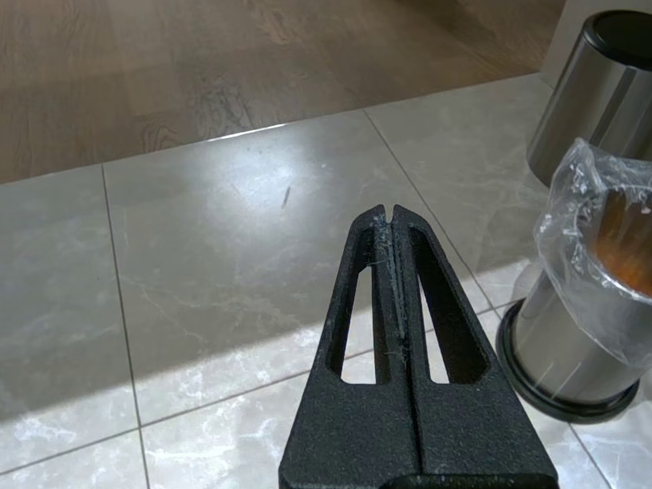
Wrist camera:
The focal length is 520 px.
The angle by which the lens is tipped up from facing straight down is 41°.
